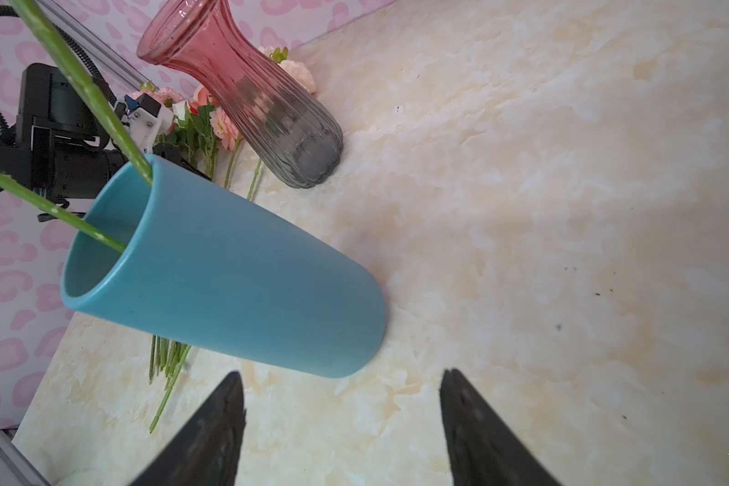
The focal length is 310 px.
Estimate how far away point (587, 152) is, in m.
0.25
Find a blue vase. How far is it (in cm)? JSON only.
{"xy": [225, 281], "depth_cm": 14.7}
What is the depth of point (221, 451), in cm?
7.7
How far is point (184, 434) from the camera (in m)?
0.07
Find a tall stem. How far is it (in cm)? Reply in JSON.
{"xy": [76, 77], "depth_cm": 11.0}
